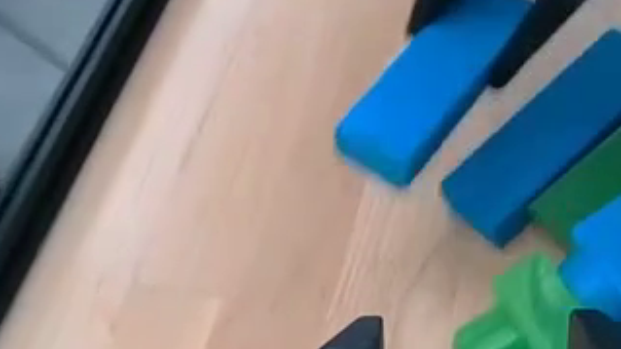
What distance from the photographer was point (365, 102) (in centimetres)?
17.8

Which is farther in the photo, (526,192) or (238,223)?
(238,223)

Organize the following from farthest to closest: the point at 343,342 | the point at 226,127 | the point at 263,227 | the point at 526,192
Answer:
the point at 226,127
the point at 263,227
the point at 526,192
the point at 343,342

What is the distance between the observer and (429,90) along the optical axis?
0.584ft

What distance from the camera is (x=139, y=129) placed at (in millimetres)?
337

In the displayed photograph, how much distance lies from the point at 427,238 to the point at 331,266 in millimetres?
38

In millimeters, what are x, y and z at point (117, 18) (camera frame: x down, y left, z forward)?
(-81, 99, 364)

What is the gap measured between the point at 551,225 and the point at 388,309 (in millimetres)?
64

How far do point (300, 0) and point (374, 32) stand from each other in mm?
54

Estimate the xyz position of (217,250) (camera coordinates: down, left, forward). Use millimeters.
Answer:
(32, 38, 270)

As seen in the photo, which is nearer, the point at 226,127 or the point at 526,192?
the point at 526,192

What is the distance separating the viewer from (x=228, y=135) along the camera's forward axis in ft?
1.001

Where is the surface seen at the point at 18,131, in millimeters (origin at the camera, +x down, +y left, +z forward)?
(-118, 853, 2061)

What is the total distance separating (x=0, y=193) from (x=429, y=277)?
21.4cm

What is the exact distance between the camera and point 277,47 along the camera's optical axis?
325 mm

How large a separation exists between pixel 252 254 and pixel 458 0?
5.04 inches

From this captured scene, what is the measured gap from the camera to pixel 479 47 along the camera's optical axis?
0.603ft

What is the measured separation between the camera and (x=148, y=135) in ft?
1.085

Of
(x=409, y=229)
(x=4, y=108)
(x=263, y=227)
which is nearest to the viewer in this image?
(x=409, y=229)

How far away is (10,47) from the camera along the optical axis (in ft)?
7.749

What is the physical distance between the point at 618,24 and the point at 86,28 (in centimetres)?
217.9

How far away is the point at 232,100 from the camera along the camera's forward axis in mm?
317
